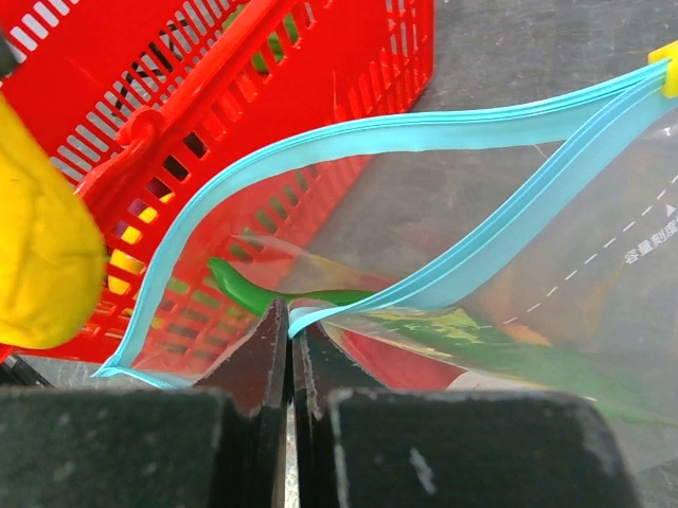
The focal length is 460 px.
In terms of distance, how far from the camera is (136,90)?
50.9 cm

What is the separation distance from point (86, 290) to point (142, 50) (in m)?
0.449

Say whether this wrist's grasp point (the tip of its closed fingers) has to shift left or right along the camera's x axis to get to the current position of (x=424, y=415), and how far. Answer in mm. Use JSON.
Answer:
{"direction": "right", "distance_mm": 22}

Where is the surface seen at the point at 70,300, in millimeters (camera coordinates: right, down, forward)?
(-79, 14, 127)

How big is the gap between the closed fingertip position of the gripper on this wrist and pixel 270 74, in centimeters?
18.7

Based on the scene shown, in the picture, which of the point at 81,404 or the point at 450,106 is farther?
the point at 450,106

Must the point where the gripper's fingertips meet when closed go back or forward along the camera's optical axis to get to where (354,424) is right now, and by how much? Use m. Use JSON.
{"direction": "back", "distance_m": 0.116}

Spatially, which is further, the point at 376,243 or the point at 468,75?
the point at 468,75

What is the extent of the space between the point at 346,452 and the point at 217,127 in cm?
25.9

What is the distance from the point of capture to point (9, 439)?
0.030 metres

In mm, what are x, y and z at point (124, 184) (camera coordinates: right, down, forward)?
(-108, -35, 221)

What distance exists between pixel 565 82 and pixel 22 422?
0.495 meters

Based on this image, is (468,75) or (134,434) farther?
(468,75)

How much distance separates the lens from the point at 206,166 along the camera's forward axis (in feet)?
0.895

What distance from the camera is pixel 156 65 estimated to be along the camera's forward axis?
1.697 feet

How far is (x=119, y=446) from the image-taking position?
3.0 centimetres

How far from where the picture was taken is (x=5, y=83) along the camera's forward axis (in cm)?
40.3

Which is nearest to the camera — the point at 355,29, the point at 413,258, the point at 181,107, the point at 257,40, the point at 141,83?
the point at 181,107

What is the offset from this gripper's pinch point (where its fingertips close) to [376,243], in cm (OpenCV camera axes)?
(4.9, -2.6, 27.3)

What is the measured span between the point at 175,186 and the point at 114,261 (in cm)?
6.0

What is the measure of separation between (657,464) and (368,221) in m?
0.269

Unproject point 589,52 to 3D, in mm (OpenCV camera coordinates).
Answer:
(229, -185, 441)

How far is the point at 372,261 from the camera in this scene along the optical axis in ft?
1.363

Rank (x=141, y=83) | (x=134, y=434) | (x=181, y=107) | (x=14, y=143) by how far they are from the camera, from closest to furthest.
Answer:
(x=134, y=434), (x=14, y=143), (x=181, y=107), (x=141, y=83)

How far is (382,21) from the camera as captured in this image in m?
0.351

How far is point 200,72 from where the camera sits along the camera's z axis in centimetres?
23.0

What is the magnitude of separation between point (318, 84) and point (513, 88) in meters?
0.221
